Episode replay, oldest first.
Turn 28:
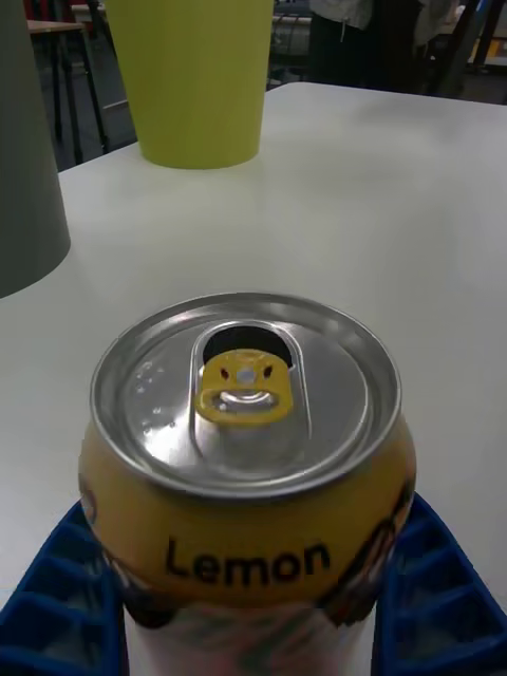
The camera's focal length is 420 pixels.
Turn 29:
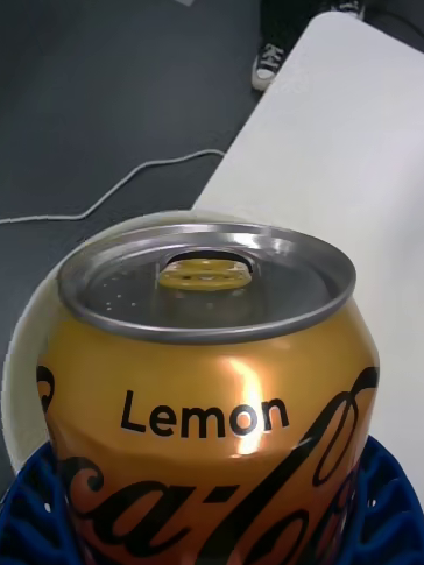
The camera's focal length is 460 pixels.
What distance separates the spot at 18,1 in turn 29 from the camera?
approx. 150.4 centimetres
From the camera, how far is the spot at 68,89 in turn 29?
approx. 143.6 centimetres
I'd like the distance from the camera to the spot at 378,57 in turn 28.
approx. 146.6 centimetres
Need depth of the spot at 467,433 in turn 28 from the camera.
approx. 22.5 centimetres
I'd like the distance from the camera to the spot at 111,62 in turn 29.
approx. 147.2 centimetres
